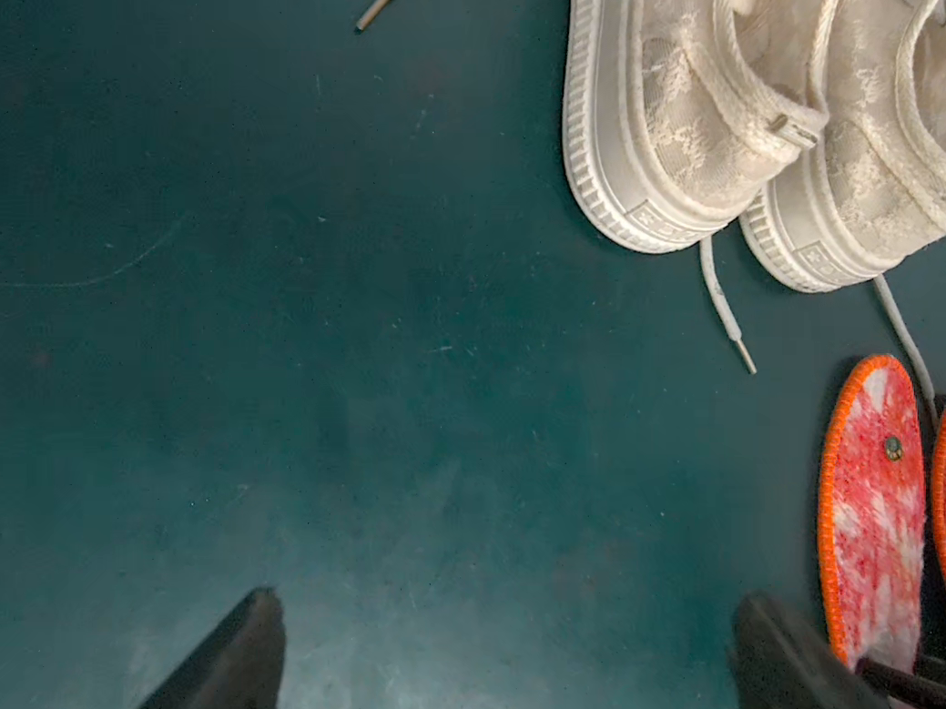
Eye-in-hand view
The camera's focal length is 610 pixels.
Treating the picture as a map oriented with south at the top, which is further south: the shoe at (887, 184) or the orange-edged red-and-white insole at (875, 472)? the shoe
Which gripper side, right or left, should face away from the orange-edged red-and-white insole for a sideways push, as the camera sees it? left
